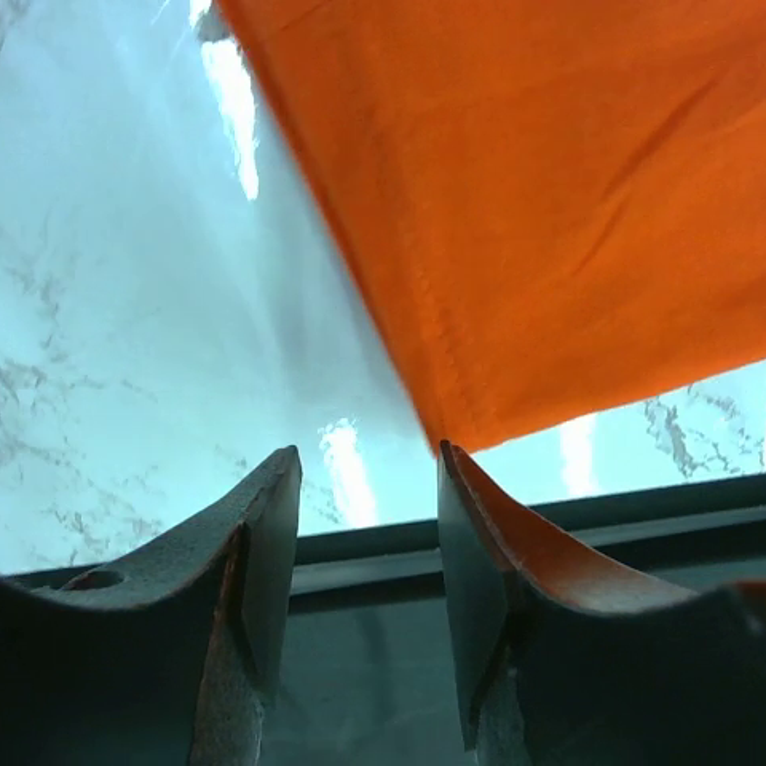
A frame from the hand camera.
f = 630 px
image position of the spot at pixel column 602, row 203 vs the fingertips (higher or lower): Higher.
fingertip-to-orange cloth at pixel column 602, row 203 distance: 8 centimeters.
